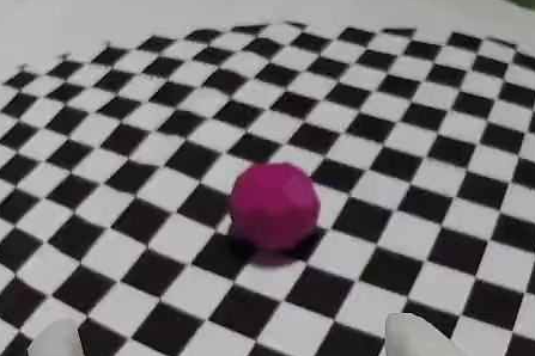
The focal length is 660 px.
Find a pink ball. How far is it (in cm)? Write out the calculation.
Position in the image: (273, 202)
Endpoints: (230, 207), (318, 207)
Size in the image = 318 − 230 = 88 px
Physical size ≈ 3.2 cm
Distance = focal length × physical size / size in the image = 660 × 3.2 / 88 = 24.0 cm
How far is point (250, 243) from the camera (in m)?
0.25
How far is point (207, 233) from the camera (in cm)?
25.4
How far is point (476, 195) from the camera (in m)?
0.27
